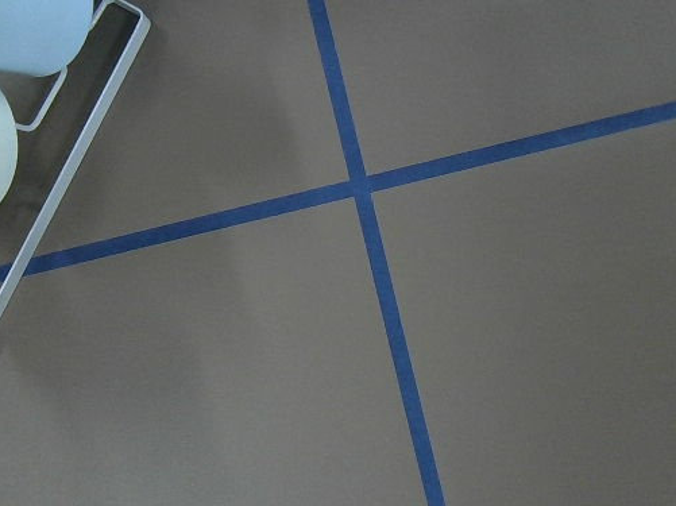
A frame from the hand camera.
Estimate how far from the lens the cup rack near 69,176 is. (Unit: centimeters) 37.0 centimeters
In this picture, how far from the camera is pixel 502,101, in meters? 0.368 meters
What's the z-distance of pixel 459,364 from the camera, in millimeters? 367 millimeters
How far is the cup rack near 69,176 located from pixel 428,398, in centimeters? 25.0 centimeters
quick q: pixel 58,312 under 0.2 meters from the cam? Nope
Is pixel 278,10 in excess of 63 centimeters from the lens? Nope
